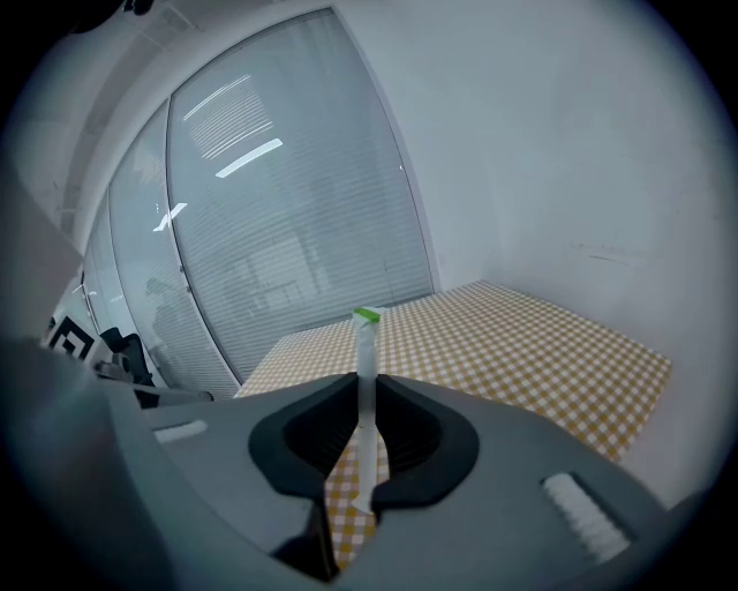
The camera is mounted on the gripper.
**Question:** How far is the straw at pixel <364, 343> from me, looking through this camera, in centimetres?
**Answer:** 10.5cm.

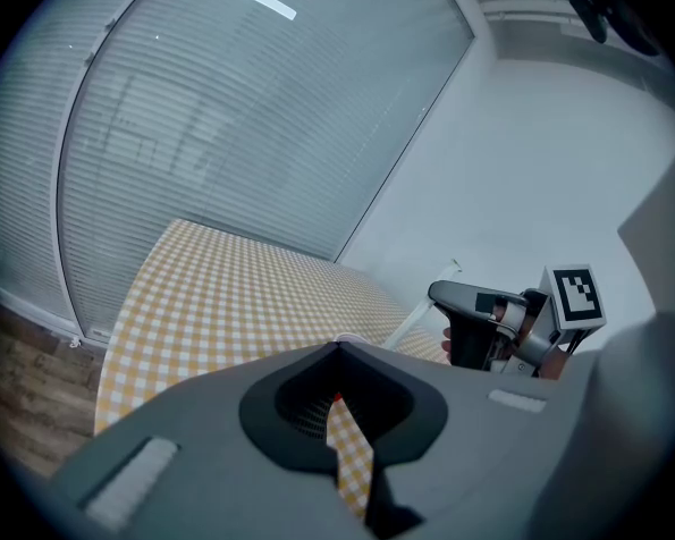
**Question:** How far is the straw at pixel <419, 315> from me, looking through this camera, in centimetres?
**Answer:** 19.2cm.

